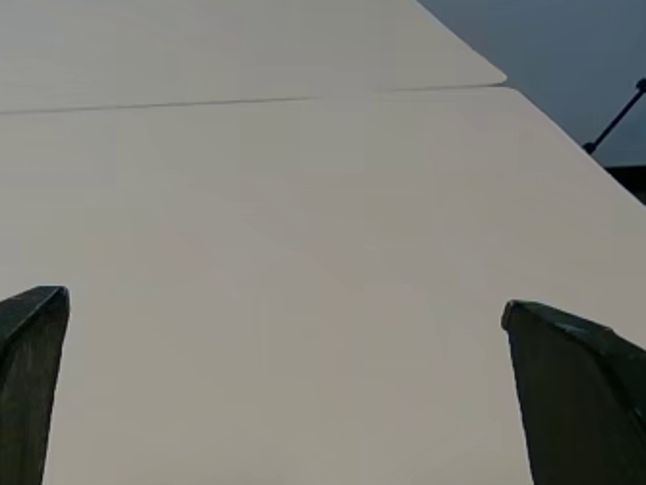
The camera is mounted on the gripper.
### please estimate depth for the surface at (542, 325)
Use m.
0.116 metres

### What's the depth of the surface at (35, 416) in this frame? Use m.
0.100 metres

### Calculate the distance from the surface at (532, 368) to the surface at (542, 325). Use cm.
0.7 centimetres

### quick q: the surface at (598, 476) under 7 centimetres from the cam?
No

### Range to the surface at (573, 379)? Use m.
0.107 metres

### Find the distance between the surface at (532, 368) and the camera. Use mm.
118 millimetres

